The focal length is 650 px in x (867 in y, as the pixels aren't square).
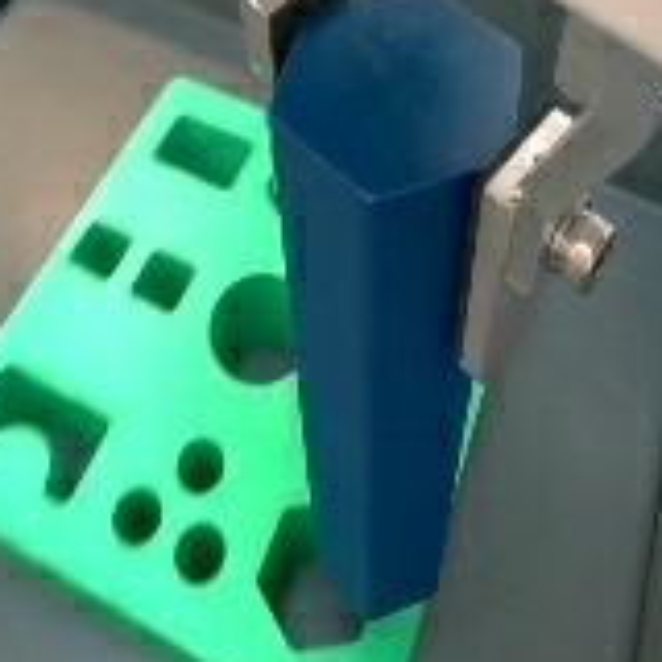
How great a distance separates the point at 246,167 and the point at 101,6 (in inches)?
9.39

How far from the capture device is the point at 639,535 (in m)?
0.326

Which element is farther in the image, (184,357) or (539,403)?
(539,403)

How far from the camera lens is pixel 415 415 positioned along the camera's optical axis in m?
0.156

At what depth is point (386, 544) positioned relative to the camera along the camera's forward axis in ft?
0.618

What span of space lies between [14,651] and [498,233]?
0.284m

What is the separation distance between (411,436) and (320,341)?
31mm

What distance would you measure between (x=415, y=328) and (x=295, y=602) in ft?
0.643

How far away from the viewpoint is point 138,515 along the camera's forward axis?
29.1 cm

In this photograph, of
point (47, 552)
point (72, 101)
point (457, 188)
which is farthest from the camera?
point (72, 101)

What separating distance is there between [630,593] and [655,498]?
0.153 feet

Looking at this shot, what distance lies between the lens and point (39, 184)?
0.438m

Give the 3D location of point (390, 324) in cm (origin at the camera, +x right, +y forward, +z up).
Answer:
(1.3, 13.5, 0.1)

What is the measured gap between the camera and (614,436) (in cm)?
35.3

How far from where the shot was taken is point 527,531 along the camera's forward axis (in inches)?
12.85

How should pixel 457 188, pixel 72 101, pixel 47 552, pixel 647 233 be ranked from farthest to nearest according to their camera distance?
1. pixel 72 101
2. pixel 647 233
3. pixel 47 552
4. pixel 457 188

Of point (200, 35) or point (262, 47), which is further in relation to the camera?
point (200, 35)

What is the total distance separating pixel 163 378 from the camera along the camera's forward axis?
30.8 centimetres

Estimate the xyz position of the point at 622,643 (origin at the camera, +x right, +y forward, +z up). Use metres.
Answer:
(0.142, 0.300, -0.114)

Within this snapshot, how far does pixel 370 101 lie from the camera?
12.7cm

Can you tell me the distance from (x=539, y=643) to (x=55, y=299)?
0.270 meters

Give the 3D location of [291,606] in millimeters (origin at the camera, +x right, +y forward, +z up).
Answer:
(-19, 304, -99)
